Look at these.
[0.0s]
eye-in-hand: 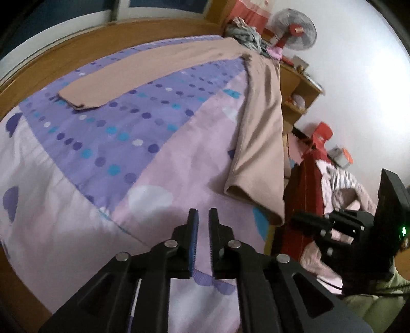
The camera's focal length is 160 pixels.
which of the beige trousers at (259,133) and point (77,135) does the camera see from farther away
The beige trousers at (259,133) sits farther back.
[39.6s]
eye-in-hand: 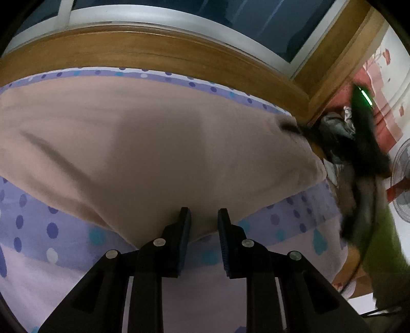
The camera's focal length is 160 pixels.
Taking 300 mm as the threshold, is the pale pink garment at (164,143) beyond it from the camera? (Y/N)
N.
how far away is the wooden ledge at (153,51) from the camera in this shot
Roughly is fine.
It's about 205 mm away.
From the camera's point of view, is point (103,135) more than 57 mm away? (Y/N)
Y.
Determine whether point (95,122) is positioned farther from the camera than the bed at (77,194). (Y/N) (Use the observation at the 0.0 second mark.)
Y.
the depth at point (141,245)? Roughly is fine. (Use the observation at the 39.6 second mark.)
Approximately 99 mm.
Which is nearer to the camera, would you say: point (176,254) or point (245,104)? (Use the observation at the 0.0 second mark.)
Point (176,254), by the look of it.
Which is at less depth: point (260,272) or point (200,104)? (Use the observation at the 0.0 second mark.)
Point (260,272).
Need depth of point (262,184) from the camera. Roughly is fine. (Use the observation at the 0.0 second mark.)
I'd estimate 186 mm.
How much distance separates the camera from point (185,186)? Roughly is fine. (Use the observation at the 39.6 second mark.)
I'd say 138 mm.
